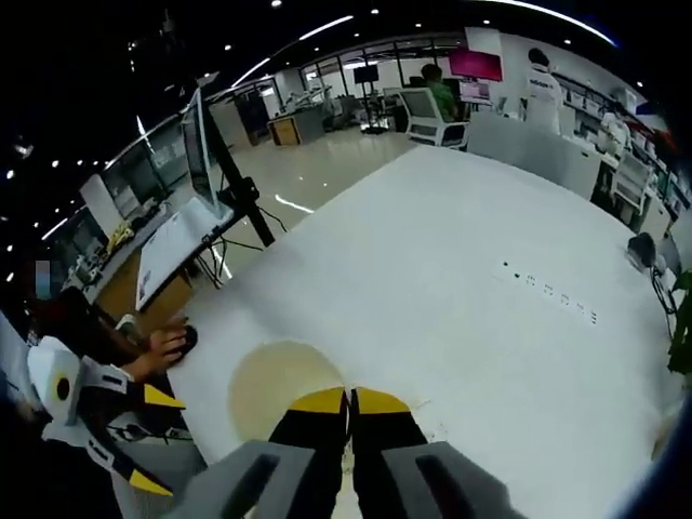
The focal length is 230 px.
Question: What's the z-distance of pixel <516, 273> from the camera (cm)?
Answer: About 34.1 cm.

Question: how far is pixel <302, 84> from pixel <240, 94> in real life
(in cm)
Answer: About 159.6 cm.

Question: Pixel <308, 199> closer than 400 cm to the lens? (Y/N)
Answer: Y.

